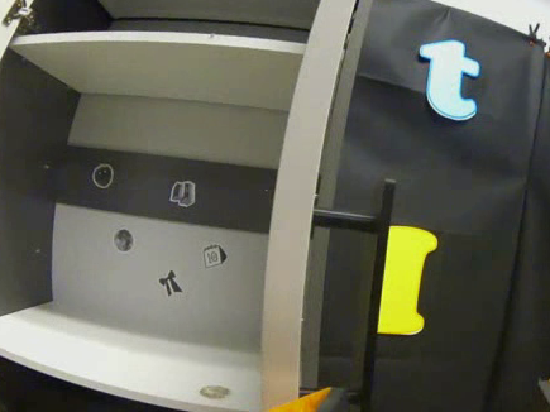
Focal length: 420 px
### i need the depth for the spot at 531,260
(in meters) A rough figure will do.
0.91

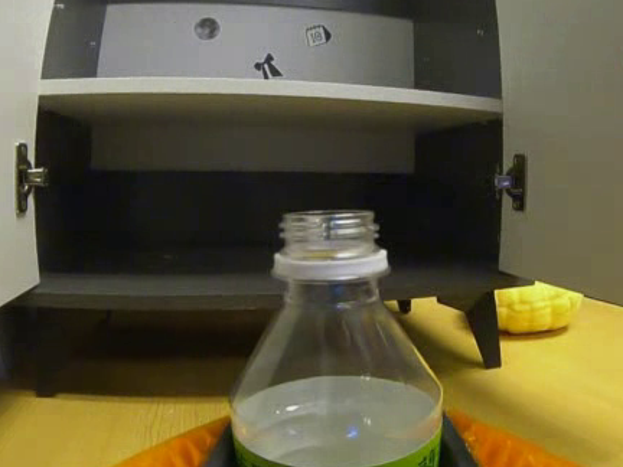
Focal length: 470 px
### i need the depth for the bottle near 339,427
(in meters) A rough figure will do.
0.11

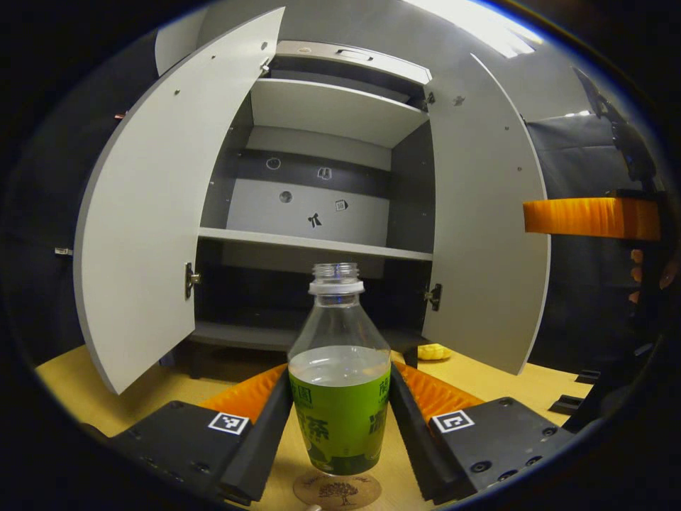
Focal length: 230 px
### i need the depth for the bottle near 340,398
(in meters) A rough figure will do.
0.09

